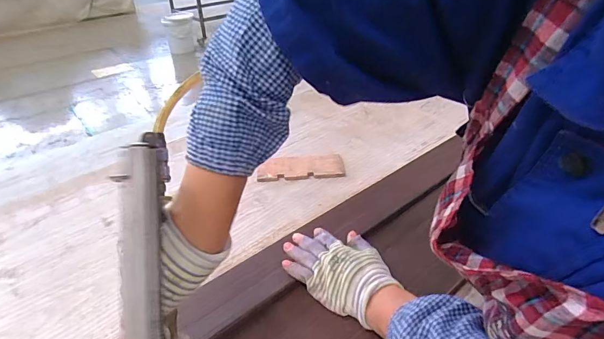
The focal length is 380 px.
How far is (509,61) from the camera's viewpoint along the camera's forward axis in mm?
240

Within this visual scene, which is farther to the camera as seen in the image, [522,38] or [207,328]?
[207,328]

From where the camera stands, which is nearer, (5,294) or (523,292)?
(523,292)

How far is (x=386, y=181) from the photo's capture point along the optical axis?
68.6 cm

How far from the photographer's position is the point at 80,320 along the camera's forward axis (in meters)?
0.502

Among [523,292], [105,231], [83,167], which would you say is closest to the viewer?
[523,292]

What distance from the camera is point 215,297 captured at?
0.482 m

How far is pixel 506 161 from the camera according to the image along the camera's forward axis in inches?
9.81

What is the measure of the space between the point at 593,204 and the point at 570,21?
0.317ft

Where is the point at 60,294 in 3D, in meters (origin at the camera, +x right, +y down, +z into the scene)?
(-0.341, 0.177, 0.535)

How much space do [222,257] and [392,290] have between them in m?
0.200

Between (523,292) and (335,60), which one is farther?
(335,60)

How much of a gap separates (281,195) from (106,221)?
30.9 centimetres

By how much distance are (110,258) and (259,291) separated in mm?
267

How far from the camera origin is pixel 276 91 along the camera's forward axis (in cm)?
31.0

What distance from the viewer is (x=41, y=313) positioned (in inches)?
20.13

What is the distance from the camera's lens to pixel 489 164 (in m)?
0.267

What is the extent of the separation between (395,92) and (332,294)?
0.259 meters

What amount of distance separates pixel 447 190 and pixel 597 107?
0.129 meters

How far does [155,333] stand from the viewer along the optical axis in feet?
0.864

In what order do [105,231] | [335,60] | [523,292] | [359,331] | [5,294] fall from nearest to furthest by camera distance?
[523,292]
[335,60]
[359,331]
[5,294]
[105,231]

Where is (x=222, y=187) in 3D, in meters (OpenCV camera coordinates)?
(-0.066, 0.015, 0.313)

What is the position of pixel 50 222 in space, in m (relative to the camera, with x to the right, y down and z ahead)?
(-0.444, 0.093, 0.666)
